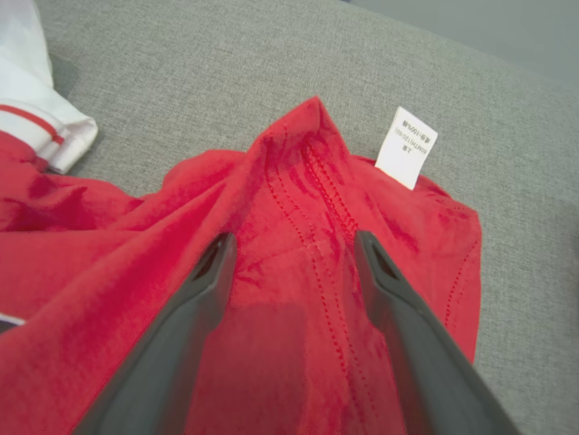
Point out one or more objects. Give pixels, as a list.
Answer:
- red garment (284,199)

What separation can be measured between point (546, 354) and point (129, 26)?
0.974 feet

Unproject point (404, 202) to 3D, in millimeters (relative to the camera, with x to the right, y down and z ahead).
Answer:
(52, -7, 134)

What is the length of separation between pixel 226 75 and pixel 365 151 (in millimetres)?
92

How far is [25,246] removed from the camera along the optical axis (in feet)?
0.324

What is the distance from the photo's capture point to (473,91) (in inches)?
8.35

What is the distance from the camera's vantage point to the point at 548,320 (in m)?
0.158

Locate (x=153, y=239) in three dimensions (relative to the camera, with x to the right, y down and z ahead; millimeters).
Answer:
(-47, 8, 101)

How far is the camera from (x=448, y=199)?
0.526 ft

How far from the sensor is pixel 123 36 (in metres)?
0.169

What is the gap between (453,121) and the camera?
0.195 metres

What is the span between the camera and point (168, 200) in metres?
0.117

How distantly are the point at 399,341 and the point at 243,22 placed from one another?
0.208 m

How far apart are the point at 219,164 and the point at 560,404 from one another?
8.03 inches

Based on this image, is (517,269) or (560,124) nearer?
(517,269)

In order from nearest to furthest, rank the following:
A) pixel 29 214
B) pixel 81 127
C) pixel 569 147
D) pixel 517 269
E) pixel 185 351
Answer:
pixel 185 351 < pixel 29 214 < pixel 81 127 < pixel 517 269 < pixel 569 147

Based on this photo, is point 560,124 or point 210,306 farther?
point 560,124

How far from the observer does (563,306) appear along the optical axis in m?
0.163
